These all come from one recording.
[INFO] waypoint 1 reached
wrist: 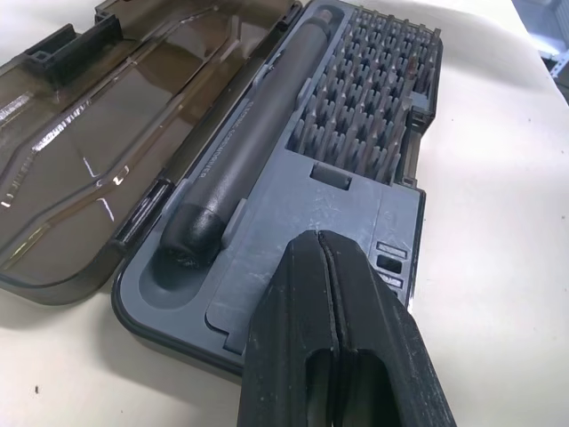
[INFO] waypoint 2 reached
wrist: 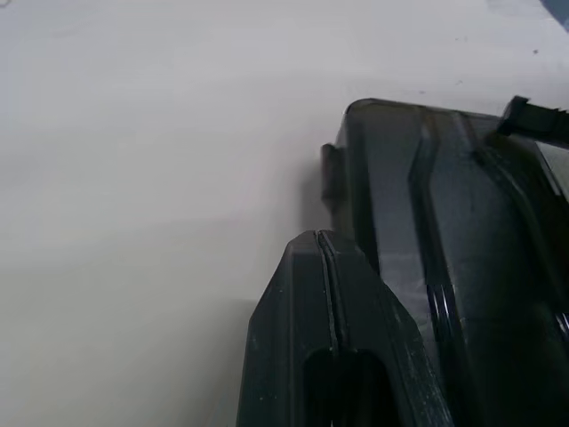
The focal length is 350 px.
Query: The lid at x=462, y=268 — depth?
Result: Roughly 9.8 cm.
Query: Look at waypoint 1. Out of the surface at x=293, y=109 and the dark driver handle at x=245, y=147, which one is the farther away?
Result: The surface at x=293, y=109.
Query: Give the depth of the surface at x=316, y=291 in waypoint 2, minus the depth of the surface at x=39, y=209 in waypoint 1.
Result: -3.8 cm.
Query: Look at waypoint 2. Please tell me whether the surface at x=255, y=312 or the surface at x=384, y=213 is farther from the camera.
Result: The surface at x=384, y=213.
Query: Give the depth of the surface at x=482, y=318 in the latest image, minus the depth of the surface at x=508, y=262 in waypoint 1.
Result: -3.8 cm.
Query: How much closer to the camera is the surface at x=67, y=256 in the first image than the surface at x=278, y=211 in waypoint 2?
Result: 3.1 cm.
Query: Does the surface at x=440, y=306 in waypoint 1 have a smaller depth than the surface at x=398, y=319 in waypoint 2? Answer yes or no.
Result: No.
